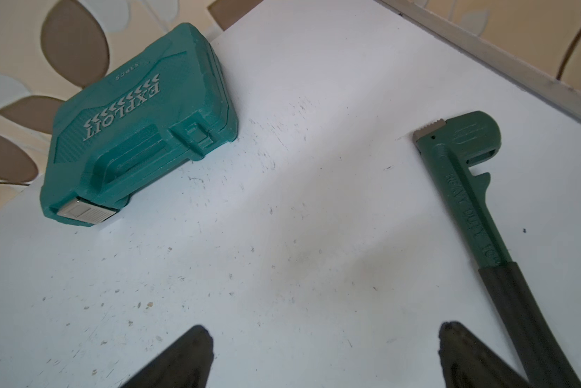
### What distance is the green tool case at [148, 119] from the robot's fingertips in cm? Number only.
31.7

